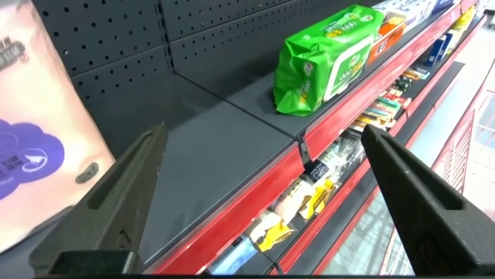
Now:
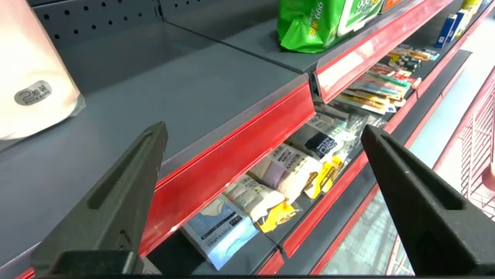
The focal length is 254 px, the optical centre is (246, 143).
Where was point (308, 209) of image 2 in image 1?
[302, 228]
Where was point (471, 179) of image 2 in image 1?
hidden
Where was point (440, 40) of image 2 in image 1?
[430, 59]
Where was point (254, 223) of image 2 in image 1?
[254, 243]
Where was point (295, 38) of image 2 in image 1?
[289, 104]
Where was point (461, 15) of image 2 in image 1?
[450, 35]
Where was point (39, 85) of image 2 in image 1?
[91, 167]
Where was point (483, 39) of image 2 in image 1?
[475, 49]
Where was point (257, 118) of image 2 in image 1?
[257, 184]
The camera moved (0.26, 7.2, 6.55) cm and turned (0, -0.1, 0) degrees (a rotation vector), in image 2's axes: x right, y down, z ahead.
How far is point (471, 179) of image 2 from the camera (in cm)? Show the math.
In image 1: hidden, so can't triangulate
Depth ≈ 53.4 cm
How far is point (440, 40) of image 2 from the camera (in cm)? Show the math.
In image 1: (430, 59)
Lens distortion: small
Corrected for the turn = (430, 59) rotated by (0, 0.1, 0) degrees = (431, 59)
Parallax in y = 59 - 40 = 19 px
Pixels from centre = 59 - 143 = -84 px
Depth = (focal length · move down - pixels from centre · move ahead) / parallax = (254 · 7.2 - (-84) · 6.55) / 19 = (1828.8 - (-550.2)) / 19 = 2379 / 19 = 125.2 cm
